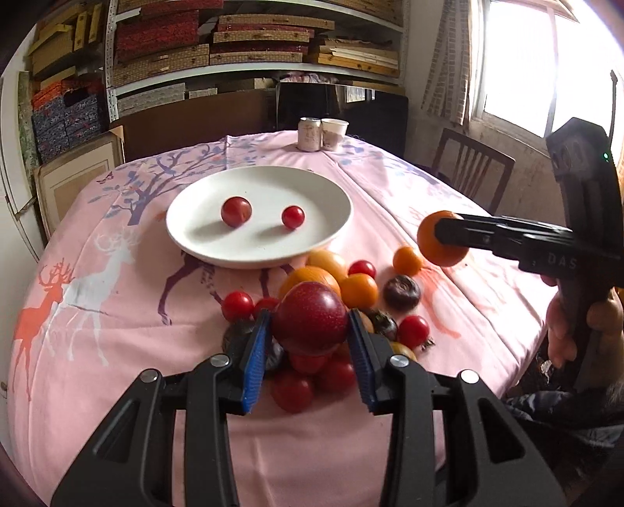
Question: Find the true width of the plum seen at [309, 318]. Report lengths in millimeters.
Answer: 36

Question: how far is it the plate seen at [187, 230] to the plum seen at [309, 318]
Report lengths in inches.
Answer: 10.2

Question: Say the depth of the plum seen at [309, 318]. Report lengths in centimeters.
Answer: 10.2

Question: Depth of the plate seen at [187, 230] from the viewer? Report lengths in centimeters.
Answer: 29.2

